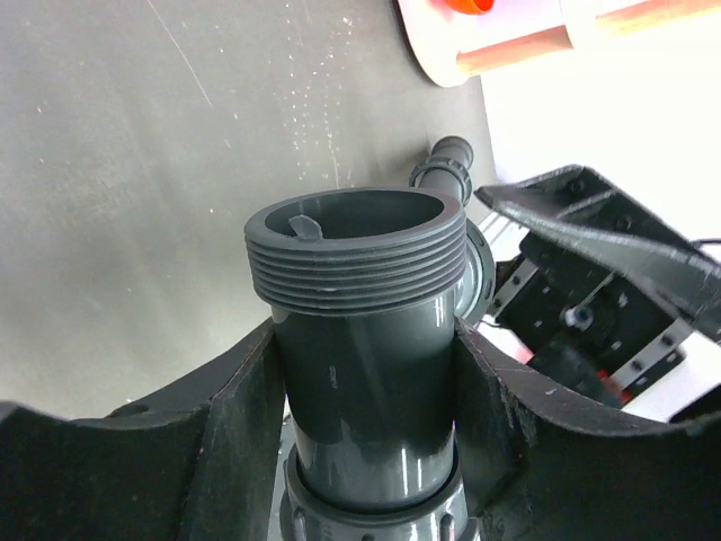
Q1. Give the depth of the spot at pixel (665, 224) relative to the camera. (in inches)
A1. Looks like 8.1 inches.

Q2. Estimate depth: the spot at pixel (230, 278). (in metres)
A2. Approximately 0.344 metres.

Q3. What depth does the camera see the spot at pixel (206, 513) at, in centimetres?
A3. Approximately 7.4 centimetres.

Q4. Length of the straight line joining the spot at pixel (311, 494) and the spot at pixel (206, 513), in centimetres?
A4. 6.5 centimetres

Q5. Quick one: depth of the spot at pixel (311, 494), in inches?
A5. The depth is 5.2 inches.

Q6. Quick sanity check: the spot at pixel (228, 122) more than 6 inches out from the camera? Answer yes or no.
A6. Yes.

